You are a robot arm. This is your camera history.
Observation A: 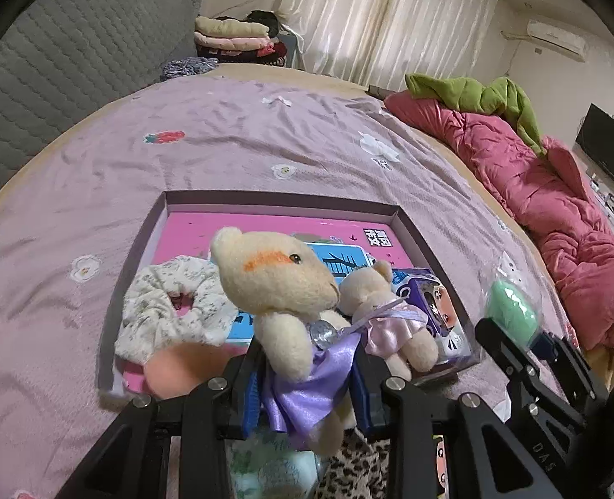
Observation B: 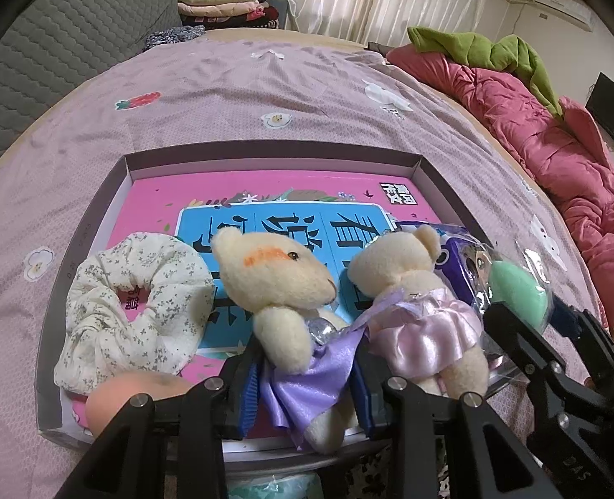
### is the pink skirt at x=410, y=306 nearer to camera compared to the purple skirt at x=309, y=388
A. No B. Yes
A.

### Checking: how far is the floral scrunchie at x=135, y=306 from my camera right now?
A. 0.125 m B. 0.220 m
A.

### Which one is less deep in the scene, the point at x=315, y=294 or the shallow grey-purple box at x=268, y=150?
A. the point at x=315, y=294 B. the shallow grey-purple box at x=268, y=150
A.

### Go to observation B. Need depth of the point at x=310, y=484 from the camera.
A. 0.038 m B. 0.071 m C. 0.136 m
B.

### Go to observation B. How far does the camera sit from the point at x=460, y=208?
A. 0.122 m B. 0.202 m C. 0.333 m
B.

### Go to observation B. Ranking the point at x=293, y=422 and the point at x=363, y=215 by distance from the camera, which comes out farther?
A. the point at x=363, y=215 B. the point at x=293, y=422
A.

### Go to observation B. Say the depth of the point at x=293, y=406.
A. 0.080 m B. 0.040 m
A.

